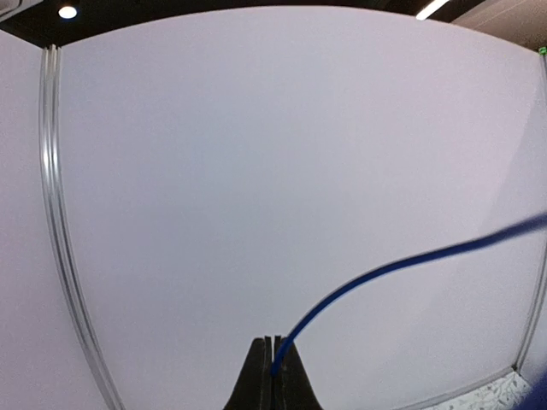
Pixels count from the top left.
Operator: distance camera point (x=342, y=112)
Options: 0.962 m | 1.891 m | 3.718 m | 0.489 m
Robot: 0.489 m
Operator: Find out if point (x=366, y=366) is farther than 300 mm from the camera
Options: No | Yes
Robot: Yes
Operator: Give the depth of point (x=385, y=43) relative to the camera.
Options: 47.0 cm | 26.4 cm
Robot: 47.0 cm
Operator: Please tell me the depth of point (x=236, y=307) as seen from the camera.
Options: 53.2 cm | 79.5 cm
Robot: 53.2 cm
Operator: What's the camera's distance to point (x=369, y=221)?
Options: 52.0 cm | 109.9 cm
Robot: 52.0 cm
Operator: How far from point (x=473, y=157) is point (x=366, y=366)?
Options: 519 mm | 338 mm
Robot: 519 mm
